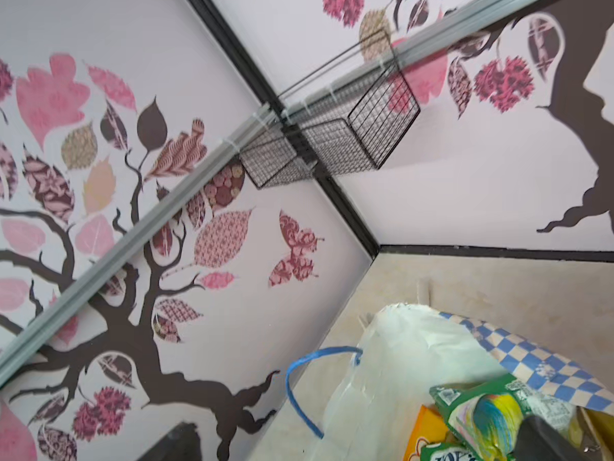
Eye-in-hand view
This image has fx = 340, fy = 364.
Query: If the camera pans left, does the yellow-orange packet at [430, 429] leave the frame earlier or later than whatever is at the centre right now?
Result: earlier
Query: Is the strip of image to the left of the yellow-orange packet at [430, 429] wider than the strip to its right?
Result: yes
